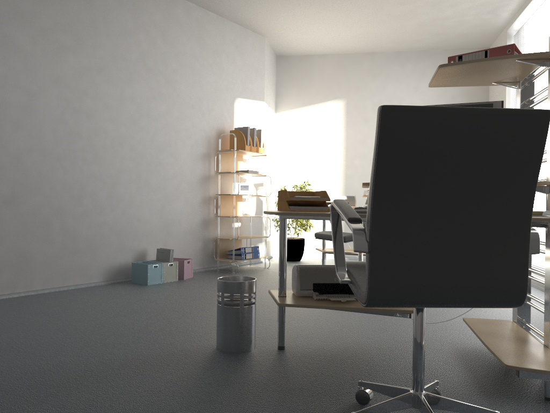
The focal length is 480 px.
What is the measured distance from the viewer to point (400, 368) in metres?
2.25

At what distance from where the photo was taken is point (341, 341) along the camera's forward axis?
2.70 m

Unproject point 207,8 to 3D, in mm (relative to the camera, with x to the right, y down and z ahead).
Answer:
(-769, -2251, 5432)

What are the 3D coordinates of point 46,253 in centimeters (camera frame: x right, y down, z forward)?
(-193, 40, 402)

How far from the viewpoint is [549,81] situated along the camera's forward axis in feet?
7.21

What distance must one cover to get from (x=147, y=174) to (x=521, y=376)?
12.6ft

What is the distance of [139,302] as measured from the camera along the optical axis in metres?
3.66

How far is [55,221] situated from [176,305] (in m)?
1.39

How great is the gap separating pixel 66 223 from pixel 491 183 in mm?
3707

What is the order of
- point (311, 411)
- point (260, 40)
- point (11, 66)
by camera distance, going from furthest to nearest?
point (260, 40), point (11, 66), point (311, 411)

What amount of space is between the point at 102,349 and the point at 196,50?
150 inches

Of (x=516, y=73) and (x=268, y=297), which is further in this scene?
(x=268, y=297)

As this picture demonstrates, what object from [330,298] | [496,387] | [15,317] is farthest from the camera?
[15,317]

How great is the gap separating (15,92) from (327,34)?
386 centimetres

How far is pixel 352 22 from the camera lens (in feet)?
19.0

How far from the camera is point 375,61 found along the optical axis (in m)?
6.86

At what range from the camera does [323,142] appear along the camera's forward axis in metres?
6.99

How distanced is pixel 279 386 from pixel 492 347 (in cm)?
98

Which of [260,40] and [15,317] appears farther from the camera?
[260,40]

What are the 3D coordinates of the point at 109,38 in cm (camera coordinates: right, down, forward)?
(-156, -157, 447)

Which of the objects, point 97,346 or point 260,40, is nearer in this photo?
point 97,346

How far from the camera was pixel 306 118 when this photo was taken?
7037mm

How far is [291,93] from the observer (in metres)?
7.08
